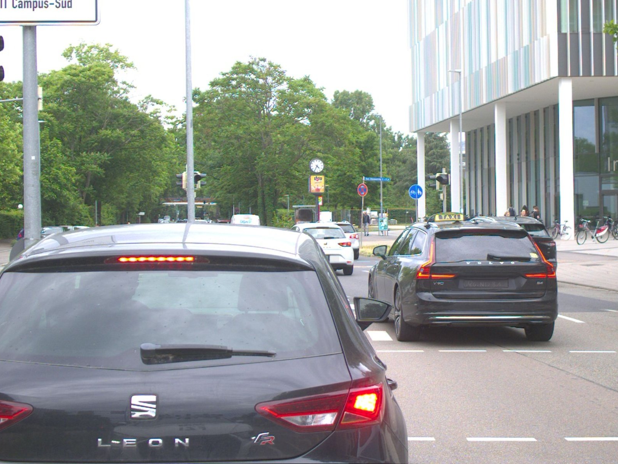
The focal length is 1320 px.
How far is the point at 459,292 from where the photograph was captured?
14478 millimetres

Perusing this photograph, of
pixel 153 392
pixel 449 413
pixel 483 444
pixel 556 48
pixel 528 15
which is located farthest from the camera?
pixel 528 15

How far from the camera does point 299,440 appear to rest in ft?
13.7

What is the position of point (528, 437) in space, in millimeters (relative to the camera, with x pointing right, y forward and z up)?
(1487, 9003, -1385)

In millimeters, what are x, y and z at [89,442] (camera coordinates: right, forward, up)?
(-668, 4028, -636)

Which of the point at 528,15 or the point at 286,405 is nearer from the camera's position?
the point at 286,405

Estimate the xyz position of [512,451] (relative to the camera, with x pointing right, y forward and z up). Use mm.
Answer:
(1307, 8524, -1402)

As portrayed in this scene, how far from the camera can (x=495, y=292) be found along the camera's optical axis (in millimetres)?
14451

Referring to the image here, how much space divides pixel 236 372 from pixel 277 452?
0.28 metres

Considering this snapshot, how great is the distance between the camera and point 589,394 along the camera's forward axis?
1125 cm

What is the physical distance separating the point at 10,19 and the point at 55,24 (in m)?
0.55

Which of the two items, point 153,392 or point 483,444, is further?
point 483,444

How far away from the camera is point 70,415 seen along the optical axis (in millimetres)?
4053

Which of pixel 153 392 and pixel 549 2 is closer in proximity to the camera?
pixel 153 392

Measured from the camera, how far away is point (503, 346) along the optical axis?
15.6 m

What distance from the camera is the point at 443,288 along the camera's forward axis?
47.8ft

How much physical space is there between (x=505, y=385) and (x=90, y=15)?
23.7 feet

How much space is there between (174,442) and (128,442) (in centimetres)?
15

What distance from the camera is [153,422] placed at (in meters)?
4.05

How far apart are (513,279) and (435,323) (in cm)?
101

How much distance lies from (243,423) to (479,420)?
6.05 metres

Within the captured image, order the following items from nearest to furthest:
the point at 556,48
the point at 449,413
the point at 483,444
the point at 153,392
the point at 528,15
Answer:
the point at 153,392, the point at 483,444, the point at 449,413, the point at 556,48, the point at 528,15

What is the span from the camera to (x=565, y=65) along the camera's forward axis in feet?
217
